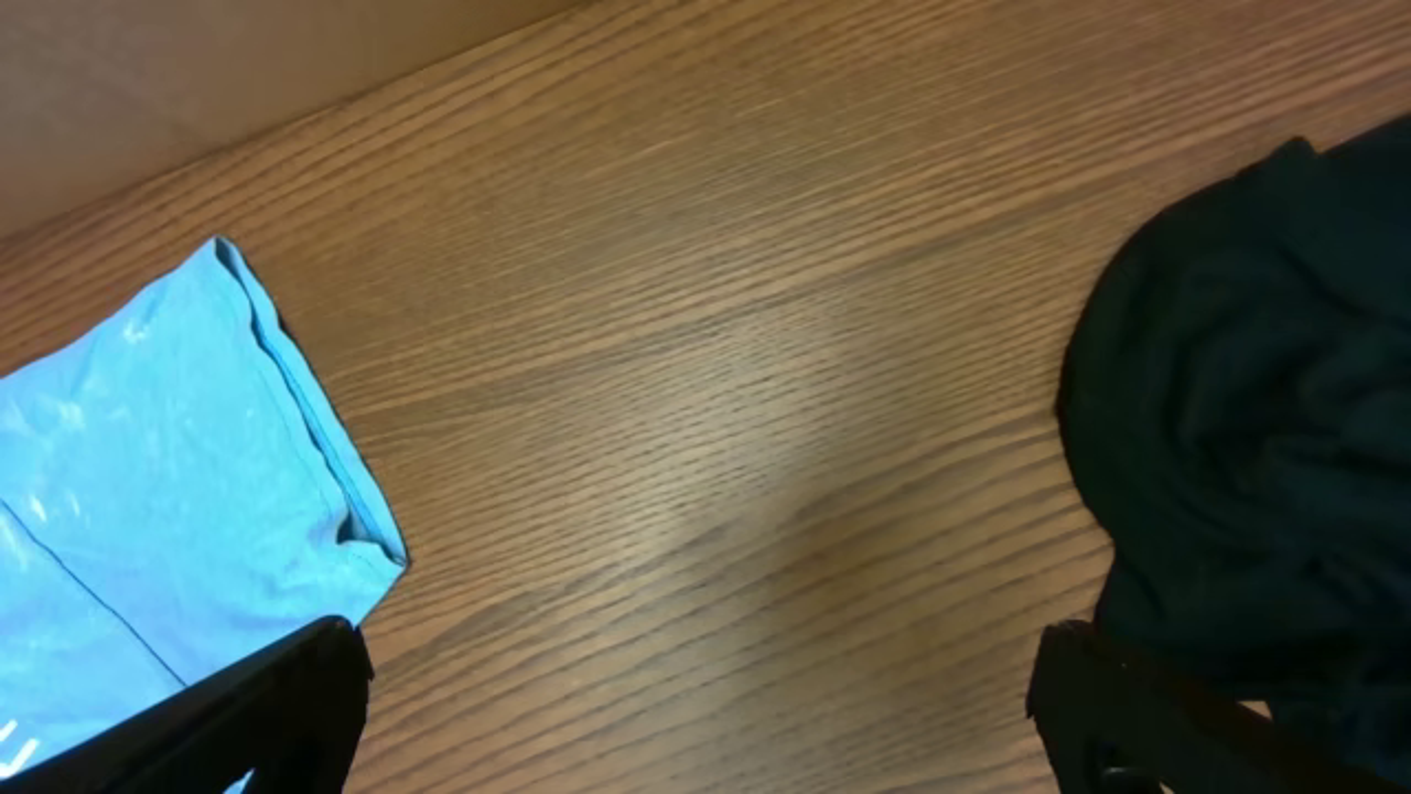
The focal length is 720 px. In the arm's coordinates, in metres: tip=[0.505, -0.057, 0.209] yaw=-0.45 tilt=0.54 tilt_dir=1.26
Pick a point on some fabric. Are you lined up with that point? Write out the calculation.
Fabric: at (199, 528)
Going straight down, the gripper lands at: (742, 527)
Gap right in the picture ≈ -0.252 m
Gap up in the picture ≈ -0.004 m
Picture right, in the arm's axes = (cos(yaw), sin(yaw)) = (cos(-0.45), sin(-0.45)) = (0.900, -0.435)
Picture up, in the arm's axes = (-sin(yaw), cos(yaw)) = (0.435, 0.900)
Move = gap right × picture right + gap up × picture up = -0.252 × (0.900, -0.435) + (-0.004) × (0.435, 0.900) = (-0.229, 0.106) m
Goal = tip + move = (0.505, -0.057) + (-0.229, 0.106) = (0.276, 0.049) m
Length of the move = √((-0.229)² + 0.106²) = 0.252 m
Lined up (within 0.02 m)? 0.252 ≥ 0.02, so no
